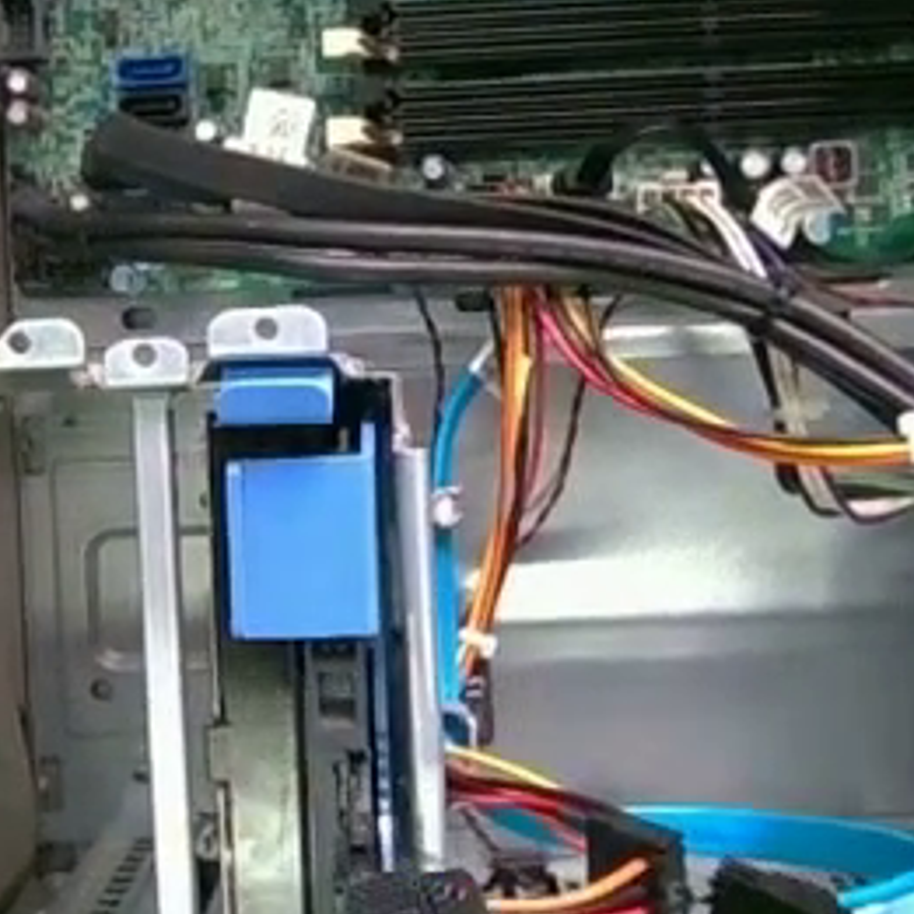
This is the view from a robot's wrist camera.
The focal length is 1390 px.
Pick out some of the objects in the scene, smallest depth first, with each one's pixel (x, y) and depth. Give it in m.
1. blue plastic drive latch: [302, 393]; 0.196 m
2. blue plastic drive latch: [302, 530]; 0.200 m
3. red and yellow wire: [520, 365]; 0.281 m
4. blue flat cable: [467, 386]; 0.289 m

